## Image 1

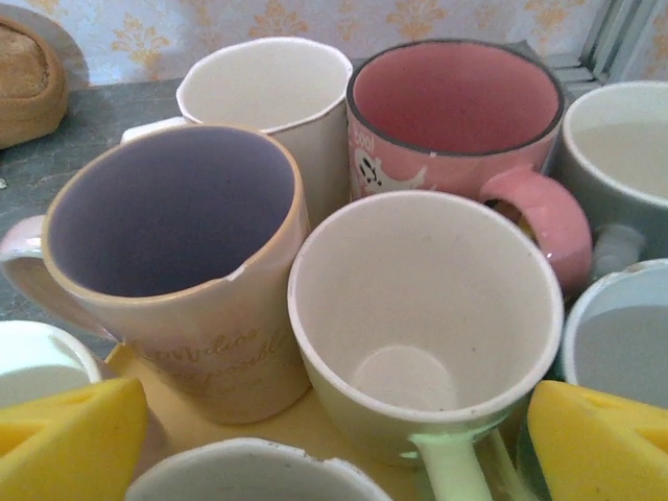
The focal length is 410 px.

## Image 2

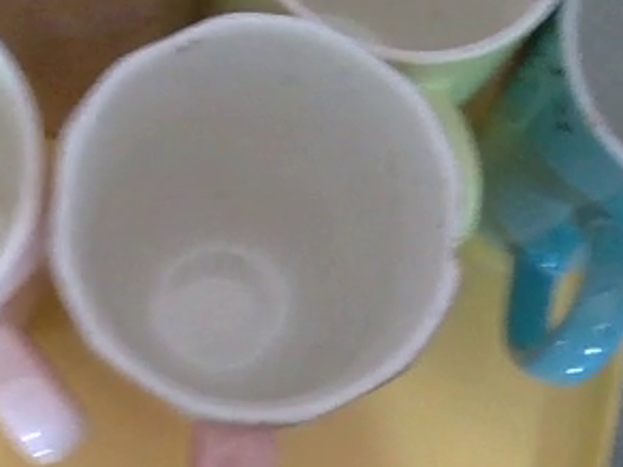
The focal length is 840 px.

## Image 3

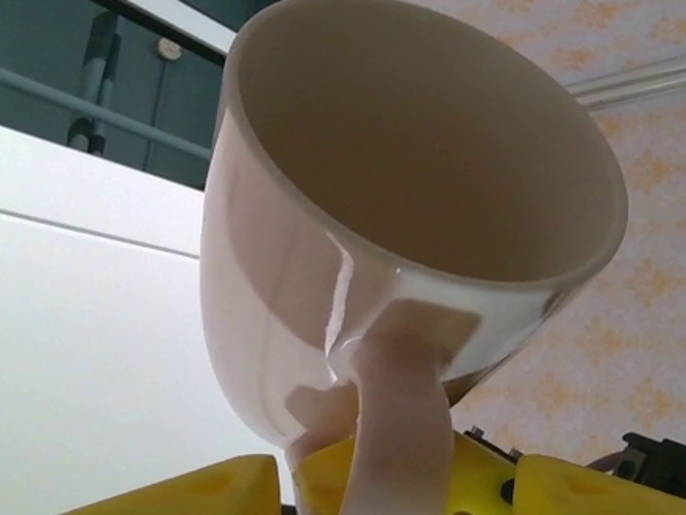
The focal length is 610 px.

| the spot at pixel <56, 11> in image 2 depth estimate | 20.2 centimetres |
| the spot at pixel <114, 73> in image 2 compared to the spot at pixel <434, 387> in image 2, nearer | The spot at pixel <114, 73> in image 2 |
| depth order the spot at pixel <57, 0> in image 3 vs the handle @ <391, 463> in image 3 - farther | The spot at pixel <57, 0> in image 3 |
